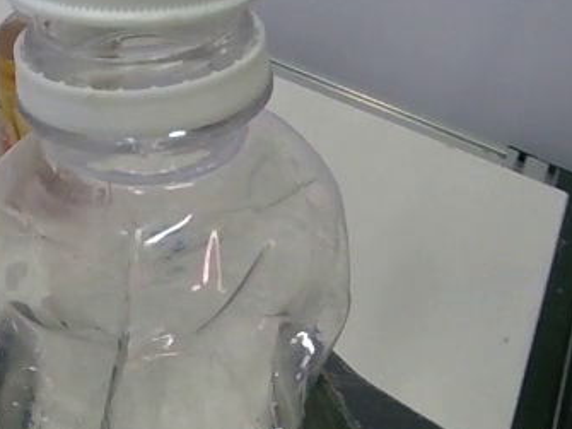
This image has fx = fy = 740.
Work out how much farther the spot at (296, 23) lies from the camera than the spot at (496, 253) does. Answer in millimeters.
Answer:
The extra depth of the spot at (296, 23) over the spot at (496, 253) is 151 mm.
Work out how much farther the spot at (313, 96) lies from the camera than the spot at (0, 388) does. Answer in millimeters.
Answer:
The extra depth of the spot at (313, 96) over the spot at (0, 388) is 625 mm.
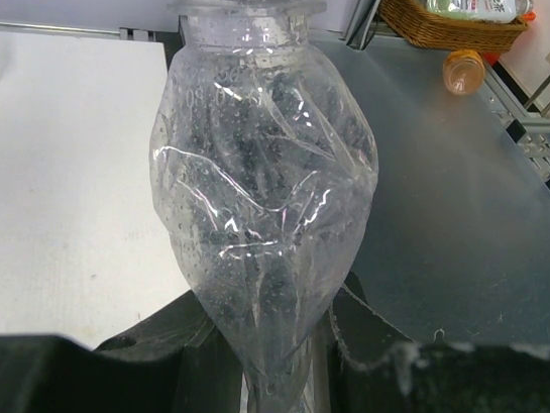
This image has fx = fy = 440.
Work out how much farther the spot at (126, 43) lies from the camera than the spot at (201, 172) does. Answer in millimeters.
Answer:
The extra depth of the spot at (126, 43) over the spot at (201, 172) is 542 mm.
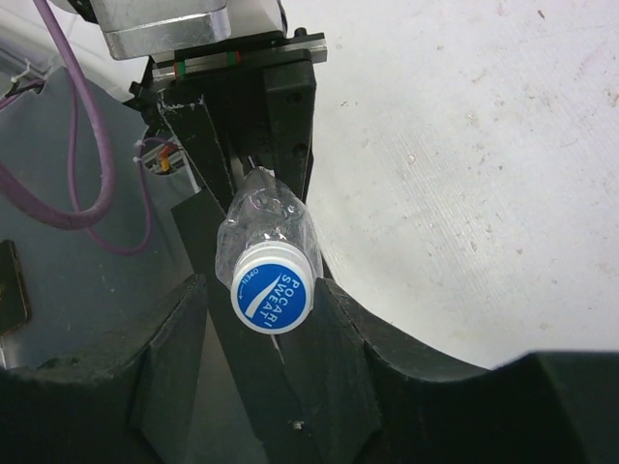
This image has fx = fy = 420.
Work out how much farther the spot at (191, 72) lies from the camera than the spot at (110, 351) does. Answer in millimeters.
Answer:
The extra depth of the spot at (191, 72) over the spot at (110, 351) is 101 mm.
